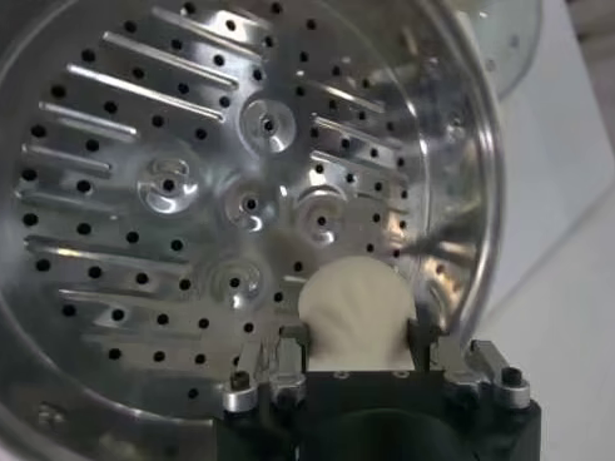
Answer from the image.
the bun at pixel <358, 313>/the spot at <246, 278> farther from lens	The spot at <246, 278>
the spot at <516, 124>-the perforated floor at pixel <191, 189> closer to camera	The perforated floor at pixel <191, 189>
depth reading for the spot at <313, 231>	0.289 m
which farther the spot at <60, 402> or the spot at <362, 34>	The spot at <362, 34>
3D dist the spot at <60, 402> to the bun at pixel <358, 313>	0.165 m
